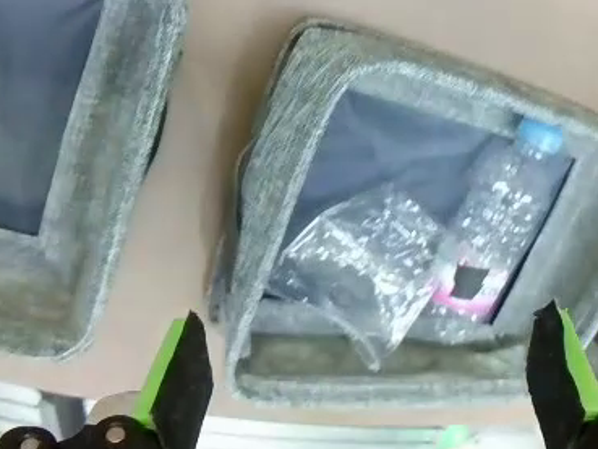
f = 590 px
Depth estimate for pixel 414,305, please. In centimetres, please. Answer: 38.7 cm.
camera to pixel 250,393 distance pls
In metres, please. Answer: 0.348 m.
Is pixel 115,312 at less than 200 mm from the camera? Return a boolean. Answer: False
